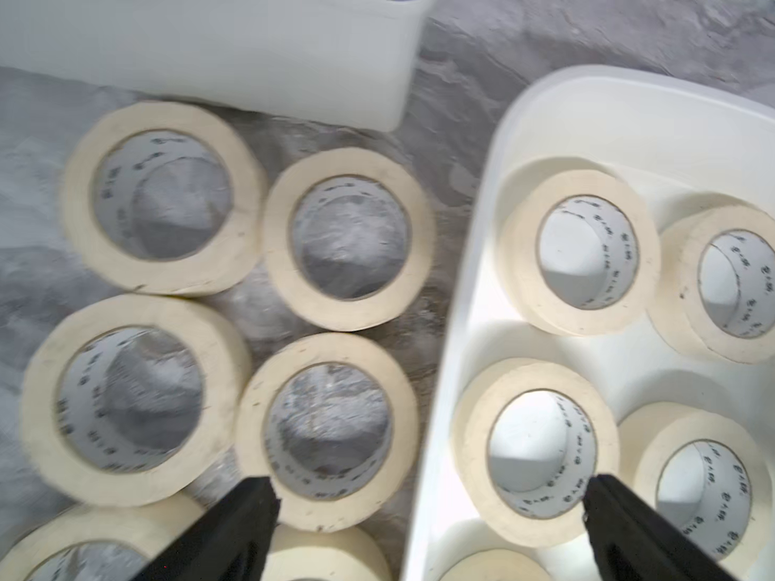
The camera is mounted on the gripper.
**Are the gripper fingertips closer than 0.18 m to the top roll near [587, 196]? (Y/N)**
N

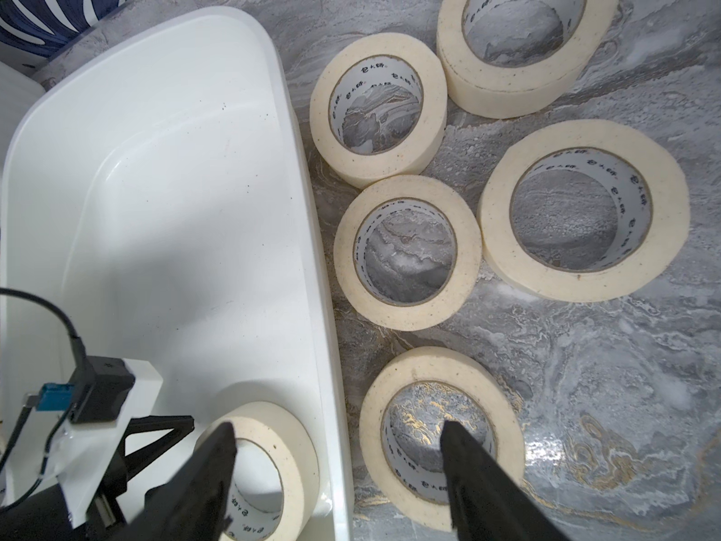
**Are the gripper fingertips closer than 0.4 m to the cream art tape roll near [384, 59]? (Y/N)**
Y

